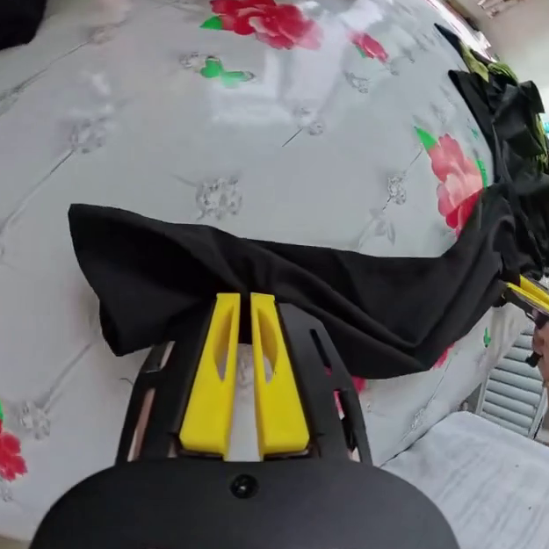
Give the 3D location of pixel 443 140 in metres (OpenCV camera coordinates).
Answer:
(0.299, -0.239, 0.345)

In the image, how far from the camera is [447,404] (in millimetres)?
332

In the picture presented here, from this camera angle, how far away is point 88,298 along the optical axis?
6.48 inches

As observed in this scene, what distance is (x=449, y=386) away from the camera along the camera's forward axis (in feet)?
1.090

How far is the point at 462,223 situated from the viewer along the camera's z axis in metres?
0.353

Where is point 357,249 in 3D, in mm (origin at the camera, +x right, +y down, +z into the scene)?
(89, -27, 260)

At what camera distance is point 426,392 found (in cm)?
30.4

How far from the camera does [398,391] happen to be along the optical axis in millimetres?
278

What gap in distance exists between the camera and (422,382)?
30.0cm

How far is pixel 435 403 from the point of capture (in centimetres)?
31.5

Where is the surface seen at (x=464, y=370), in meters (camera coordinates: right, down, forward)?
(0.349, 0.163, 0.353)

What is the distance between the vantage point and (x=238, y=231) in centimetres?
21.2
